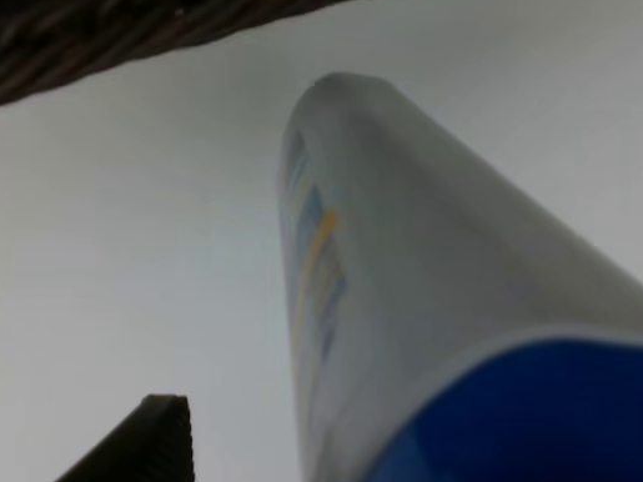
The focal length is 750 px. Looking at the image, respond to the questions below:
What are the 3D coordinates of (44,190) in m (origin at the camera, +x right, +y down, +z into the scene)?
(-0.095, -0.017, 0.265)

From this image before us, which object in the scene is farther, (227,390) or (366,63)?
(227,390)

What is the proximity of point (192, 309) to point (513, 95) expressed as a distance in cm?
13.5

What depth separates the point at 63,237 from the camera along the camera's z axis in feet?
0.883

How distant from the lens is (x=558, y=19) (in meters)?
0.248

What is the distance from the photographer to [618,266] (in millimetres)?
269

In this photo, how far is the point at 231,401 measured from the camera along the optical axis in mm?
284

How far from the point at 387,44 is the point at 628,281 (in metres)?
0.119

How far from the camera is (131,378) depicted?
0.282 metres

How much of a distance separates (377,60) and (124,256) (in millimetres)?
112

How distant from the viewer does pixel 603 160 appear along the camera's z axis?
0.260m

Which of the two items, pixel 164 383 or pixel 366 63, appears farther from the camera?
pixel 164 383

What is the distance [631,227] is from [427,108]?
8.4 cm

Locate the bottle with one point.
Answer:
[435,301]

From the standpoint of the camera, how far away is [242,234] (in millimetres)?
268

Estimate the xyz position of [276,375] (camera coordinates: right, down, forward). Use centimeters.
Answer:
(-1.7, 5.0, 28.1)

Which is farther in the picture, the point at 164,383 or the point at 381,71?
the point at 164,383

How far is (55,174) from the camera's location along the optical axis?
264 millimetres
